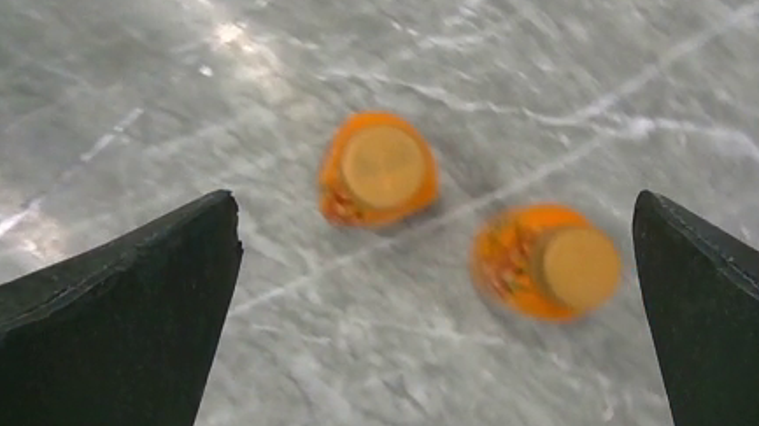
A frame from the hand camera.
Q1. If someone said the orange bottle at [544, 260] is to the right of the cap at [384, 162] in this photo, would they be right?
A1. Yes

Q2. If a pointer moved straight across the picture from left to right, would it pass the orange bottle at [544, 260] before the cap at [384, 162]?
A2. No

